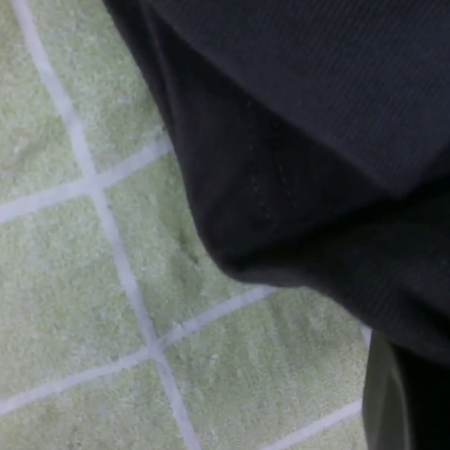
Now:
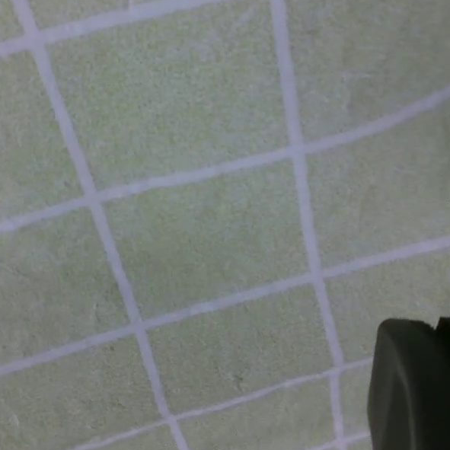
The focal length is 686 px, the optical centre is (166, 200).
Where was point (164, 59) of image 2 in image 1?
out of view
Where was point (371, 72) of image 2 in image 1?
out of view
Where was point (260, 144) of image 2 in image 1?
out of view
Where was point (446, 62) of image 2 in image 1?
out of view
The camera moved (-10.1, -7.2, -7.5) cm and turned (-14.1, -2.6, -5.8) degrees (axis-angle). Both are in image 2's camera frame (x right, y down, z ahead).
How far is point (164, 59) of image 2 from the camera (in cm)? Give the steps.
In image 1: out of view, so can't triangulate
Estimated depth ≈ 14.3 cm
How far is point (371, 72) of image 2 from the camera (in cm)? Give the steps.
In image 1: out of view, so can't triangulate
Estimated depth ≈ 15.2 cm
